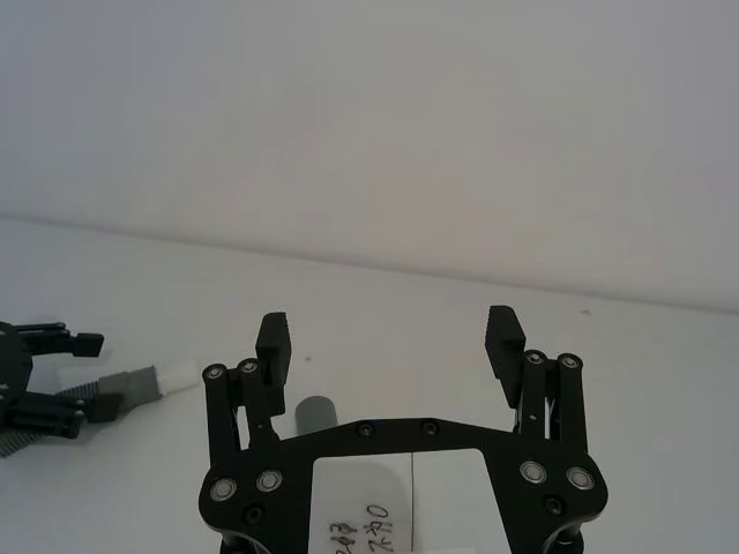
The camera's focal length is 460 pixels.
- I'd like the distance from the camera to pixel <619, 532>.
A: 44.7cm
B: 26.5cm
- B: 26.5cm
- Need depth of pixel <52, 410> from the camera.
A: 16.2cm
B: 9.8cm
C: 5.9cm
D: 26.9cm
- D: 26.9cm
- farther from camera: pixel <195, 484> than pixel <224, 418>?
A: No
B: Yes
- B: Yes
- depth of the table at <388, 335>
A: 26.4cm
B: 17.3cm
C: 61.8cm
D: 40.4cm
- D: 40.4cm
